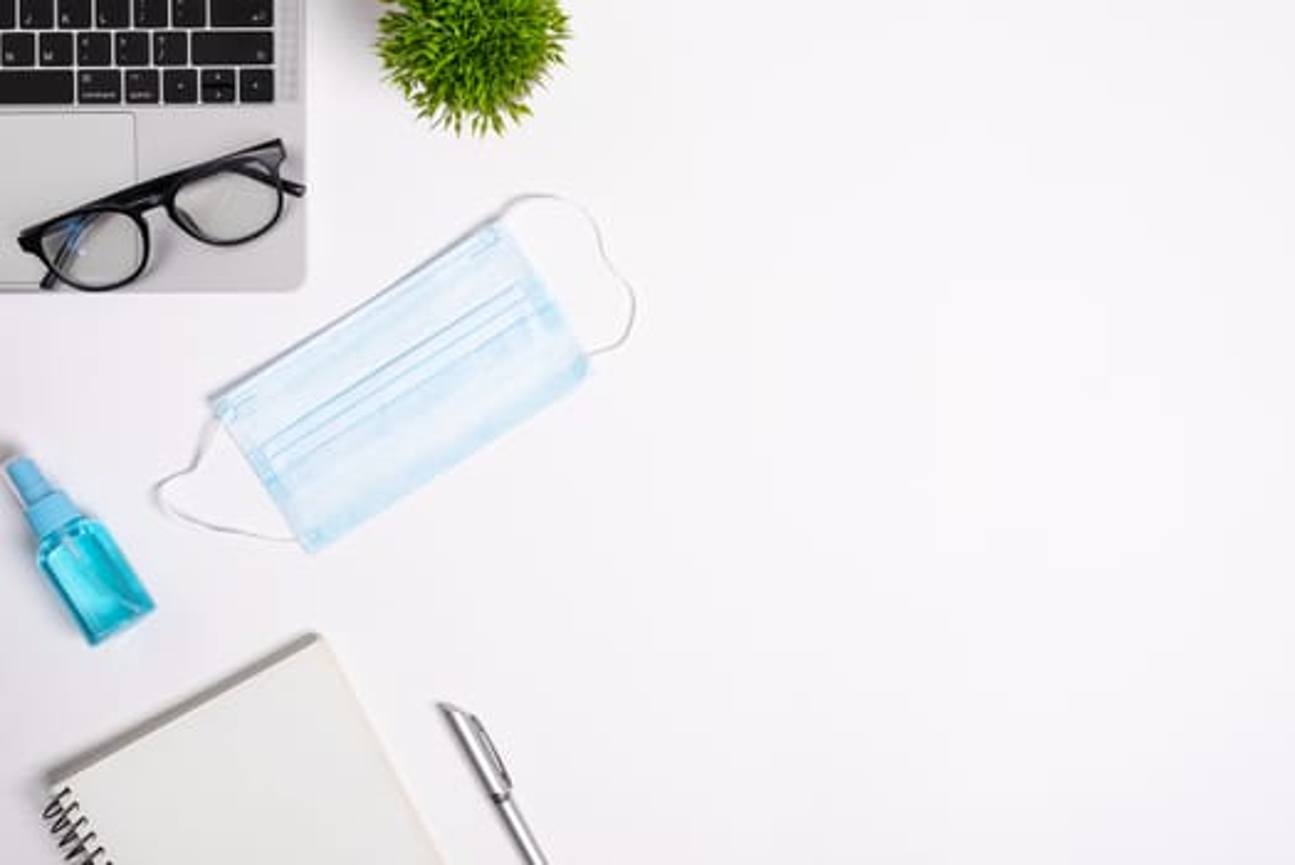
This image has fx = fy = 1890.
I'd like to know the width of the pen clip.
About 0.6 centimeters.

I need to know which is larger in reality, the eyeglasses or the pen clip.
my pick is the eyeglasses

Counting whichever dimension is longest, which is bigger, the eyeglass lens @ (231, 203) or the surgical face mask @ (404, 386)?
The surgical face mask is physically larger.

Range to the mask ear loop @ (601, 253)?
Maybe 97.2 centimeters.

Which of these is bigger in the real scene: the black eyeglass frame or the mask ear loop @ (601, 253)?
The black eyeglass frame.

